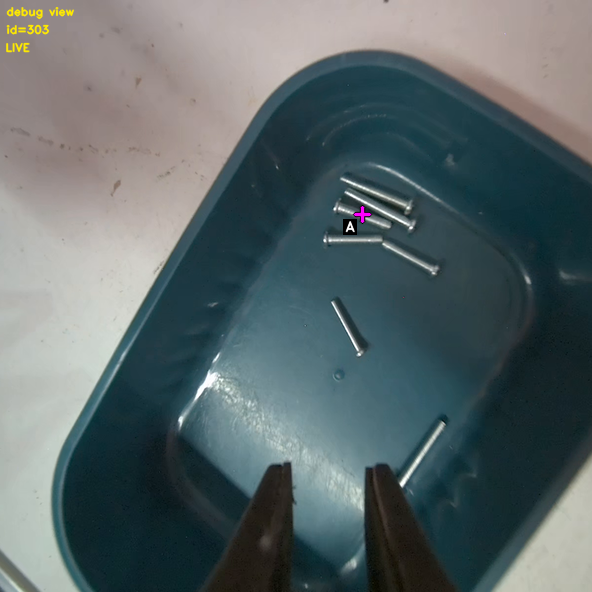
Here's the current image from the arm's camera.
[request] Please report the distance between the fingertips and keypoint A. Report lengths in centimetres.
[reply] 13 cm
